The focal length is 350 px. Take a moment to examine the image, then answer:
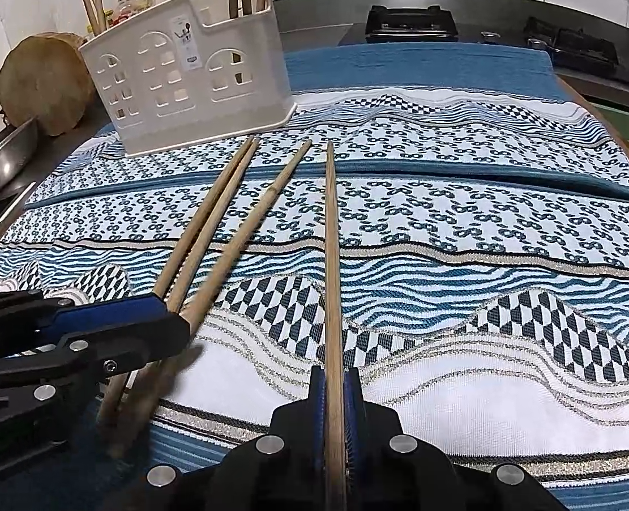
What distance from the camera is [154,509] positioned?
0.052m

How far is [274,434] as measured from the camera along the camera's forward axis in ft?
0.273

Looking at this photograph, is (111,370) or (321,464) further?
(111,370)

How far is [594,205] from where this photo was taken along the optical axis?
0.548 ft

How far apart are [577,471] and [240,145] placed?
310 millimetres

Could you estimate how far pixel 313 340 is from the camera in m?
0.142

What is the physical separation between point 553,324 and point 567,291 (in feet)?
0.075

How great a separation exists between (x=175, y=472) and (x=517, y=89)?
418 millimetres

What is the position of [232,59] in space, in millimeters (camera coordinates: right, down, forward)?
(-69, -165, 253)

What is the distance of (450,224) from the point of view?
176 mm

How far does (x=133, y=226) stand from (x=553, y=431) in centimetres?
27.8

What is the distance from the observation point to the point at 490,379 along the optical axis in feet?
0.377

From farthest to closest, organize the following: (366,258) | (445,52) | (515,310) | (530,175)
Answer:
(445,52)
(530,175)
(366,258)
(515,310)

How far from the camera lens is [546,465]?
86mm

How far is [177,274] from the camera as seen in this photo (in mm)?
188

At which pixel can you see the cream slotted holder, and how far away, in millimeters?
[194,75], 262 millimeters

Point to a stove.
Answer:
(410, 24)

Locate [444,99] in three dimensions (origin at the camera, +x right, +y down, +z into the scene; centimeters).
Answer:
(12.0, -15.0, 29.1)

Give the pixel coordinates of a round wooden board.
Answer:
(42,86)
